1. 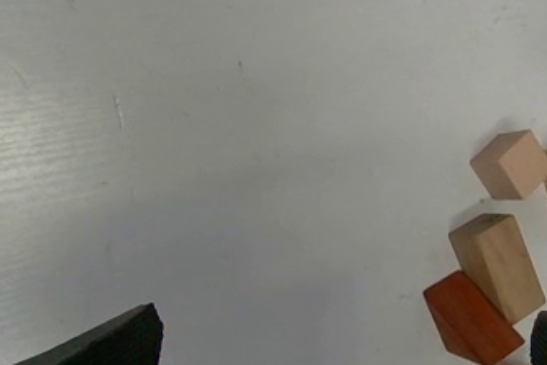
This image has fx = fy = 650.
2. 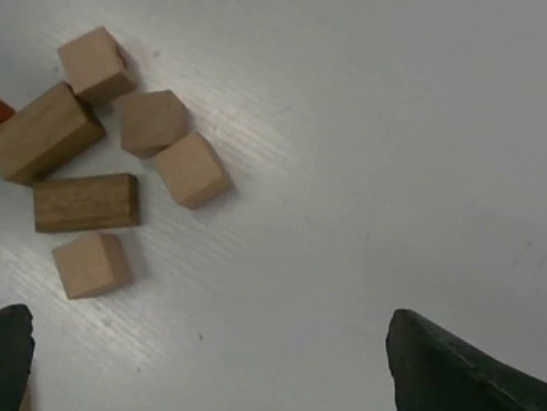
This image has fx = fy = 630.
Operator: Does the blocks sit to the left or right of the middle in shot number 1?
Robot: right
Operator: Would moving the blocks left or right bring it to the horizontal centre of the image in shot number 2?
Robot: right
